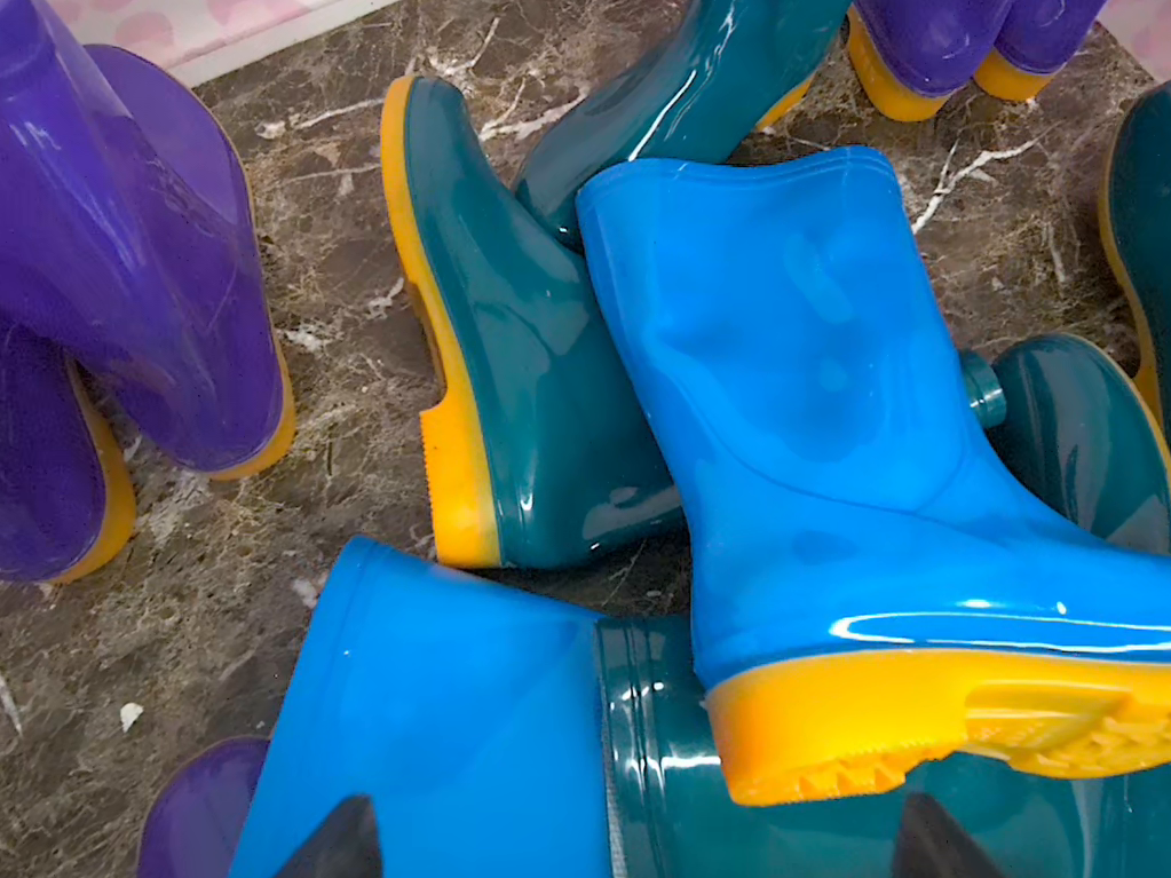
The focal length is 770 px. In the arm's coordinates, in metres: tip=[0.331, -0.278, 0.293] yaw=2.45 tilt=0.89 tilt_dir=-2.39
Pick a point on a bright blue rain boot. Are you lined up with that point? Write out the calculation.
Bright blue rain boot: at (809, 405)
Where the gripper would land if it went straight down: (552, 782)
Error right in the picture ≈ 0.089 m
Error up in the picture ≈ 0.122 m
Picture right, in the arm's axes = (cos(yaw), sin(yaw)) = (cos(2.45), sin(2.45)) = (-0.770, 0.638)
Picture up, in the arm's axes = (-sin(yaw), cos(yaw)) = (-0.638, -0.770)
Move = error right * picture right + error up * picture up = 0.089 * (-0.770, 0.638) + 0.122 * (-0.638, -0.770) = (-0.146, -0.037) m
New position = tip + move = (0.331, -0.278) + (-0.146, -0.037) = (0.185, -0.315) m
Length of the move = sqrt((-0.146)^2 + (-0.037)^2) = 0.151 m
Lined up (within 0.02 m)? 0.151 >= 0.02, so no
